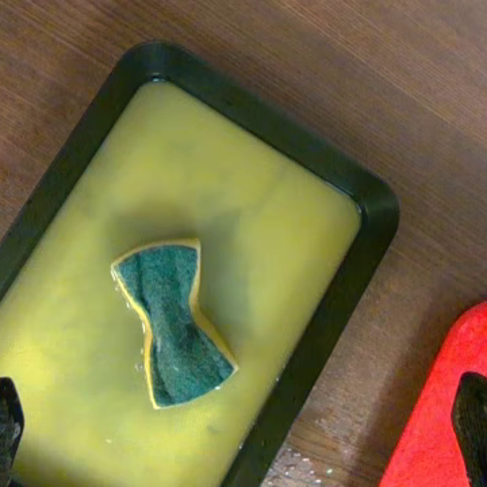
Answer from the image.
**Move the jaws to point at the black tray @ (156, 60): how far each way in cm?**
left: 5.1, up: 5.6

**I'd like the distance from the camera to the black tray @ (156, 60). Measure in cm. Digits only.**
26.2

**Project the fingertip-to-sponge @ (190, 363) vector onto the approach axis: how long is it in cm? Digits only.**
12.3

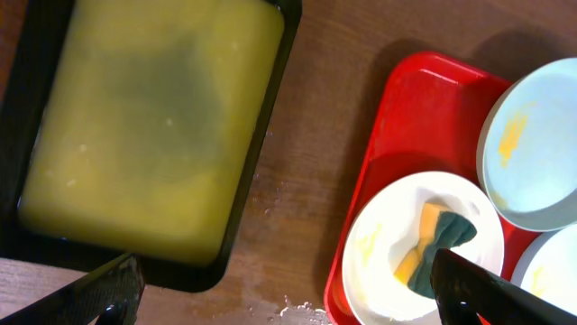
**Move the jaws to point at the white plate @ (383, 301): how far each way in cm?**
right: 10.2, down: 20.2

**I'd like the distance from the camera to the black tray @ (24, 246). Measure in cm. Digits only.**
23.2

**Project the fingertip-to-white plate @ (383, 301) vector onto the approach axis: how long is it in cm? Digits only.**
14.7

